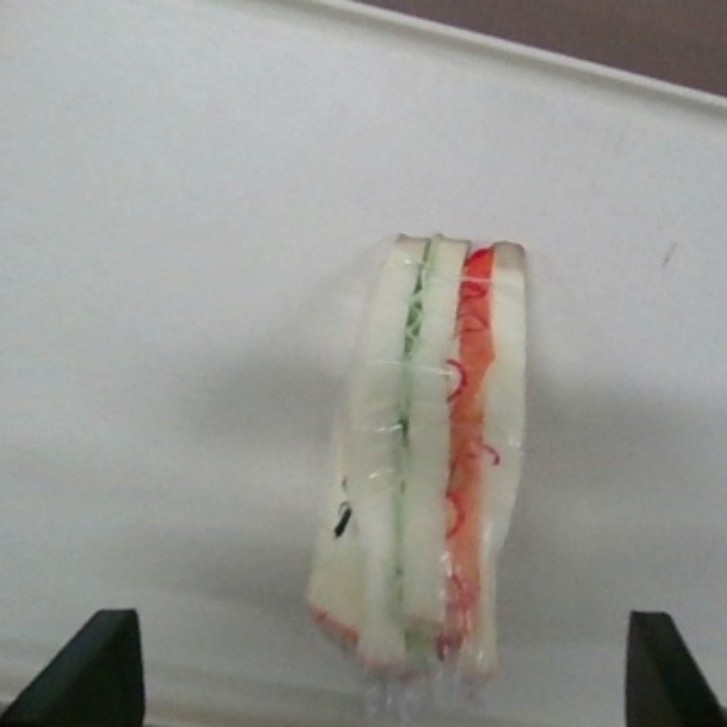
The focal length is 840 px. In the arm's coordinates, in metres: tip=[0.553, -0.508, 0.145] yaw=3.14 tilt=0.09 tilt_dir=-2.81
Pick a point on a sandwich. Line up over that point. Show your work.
Sandwich: at (429, 453)
Spot straight below the gripper: (387, 514)
Gap right in the picture ≈ 0.012 m
Gap up in the picture ≈ 0.015 m
Picture right, in the arm's axes = (cos(yaw), sin(yaw)) = (cos(3.14), sin(3.14)) = (-1.000, 0.002)
Picture up, in the arm's axes = (-sin(yaw), cos(yaw)) = (-0.002, -1.000)
Move = gap right × picture right + gap up × picture up = 0.012 × (-1.000, 0.002) + 0.015 × (-0.002, -1.000) = (-0.012, -0.015) m
Goal = tip + move = (0.553, -0.508) + (-0.012, -0.015) = (0.541, -0.523) m
Distance to move = √((-0.012)² + (-0.015)²) = 0.019 m
Lined up already (within 0.02 m)? 0.019 < 0.02, so yes
